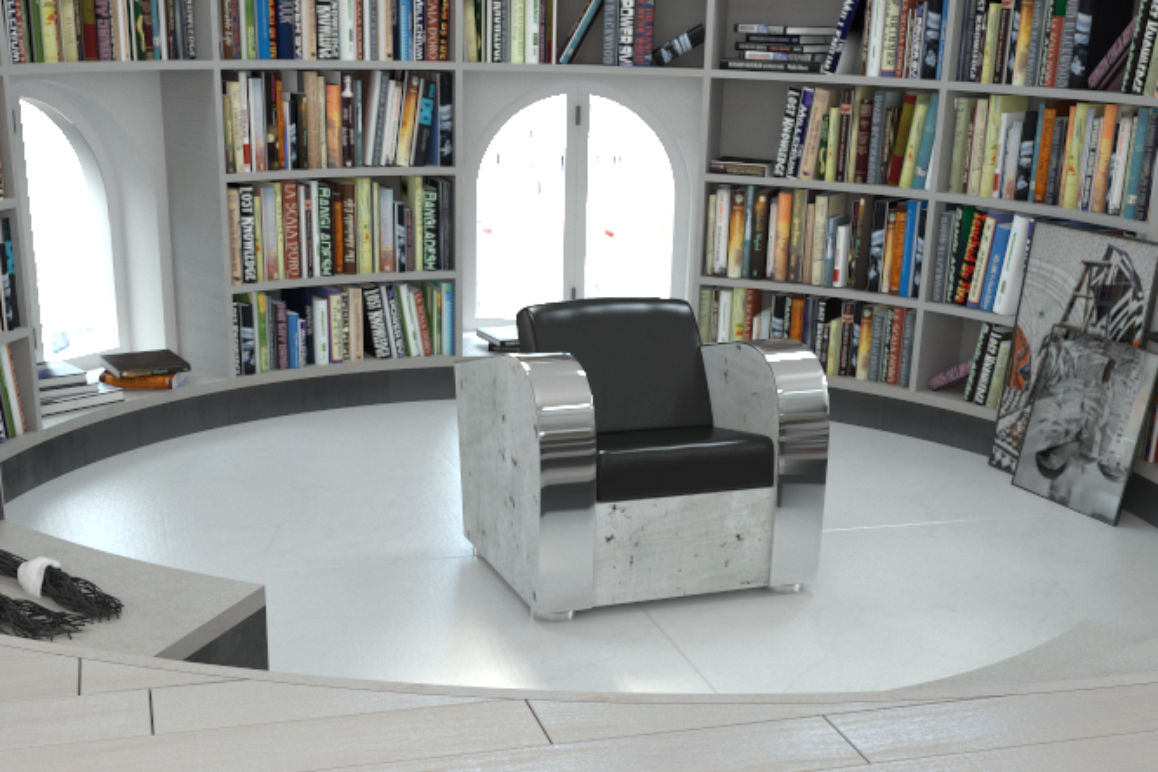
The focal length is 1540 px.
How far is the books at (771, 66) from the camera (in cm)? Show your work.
Endpoints: (721, 66), (821, 64)
Actual size ~ 38.0 cm
Size in pixels = sqrt((821 - 721)**2 + (66 - 64)**2) = 100 px
Distance = focal length * actual size / size in pixels = 1540 * 38.0 / 100 = 585.2 cm
